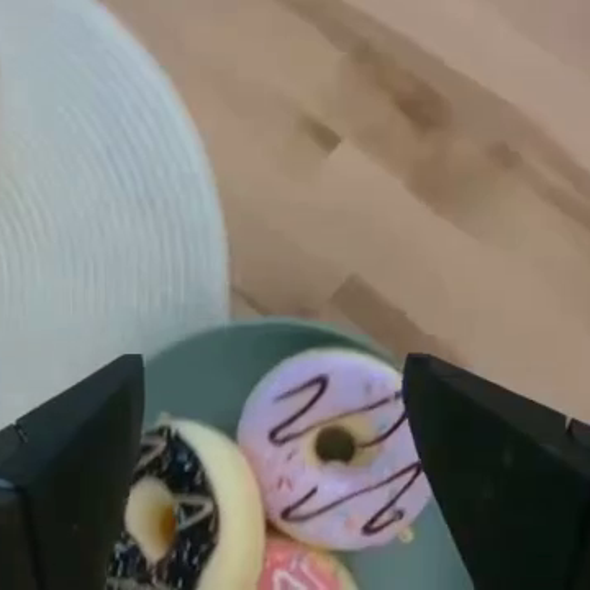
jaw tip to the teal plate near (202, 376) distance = 0.134 m
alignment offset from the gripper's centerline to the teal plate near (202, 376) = left by 0.026 m / down by 0.062 m
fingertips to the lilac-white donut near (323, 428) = 0.113 m
